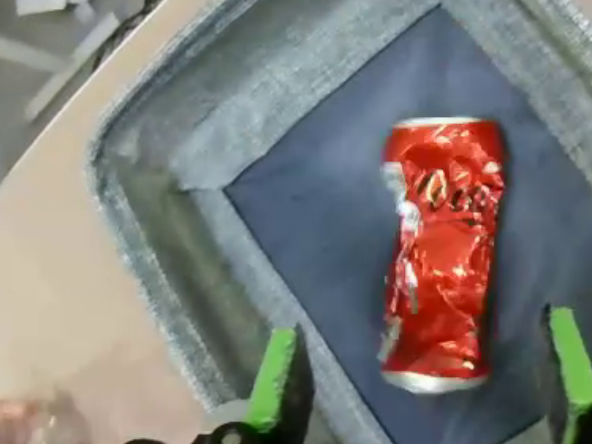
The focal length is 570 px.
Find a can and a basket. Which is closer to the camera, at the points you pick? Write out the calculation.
Can: pixel (444, 259), depth ≈ 24.8 cm
Basket: pixel (284, 92), depth ≈ 31.2 cm
Depths: 24.8 < 31.2
Closer to the camera: can
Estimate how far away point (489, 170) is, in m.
0.24
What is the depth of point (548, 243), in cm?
26.4
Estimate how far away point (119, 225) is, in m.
0.27
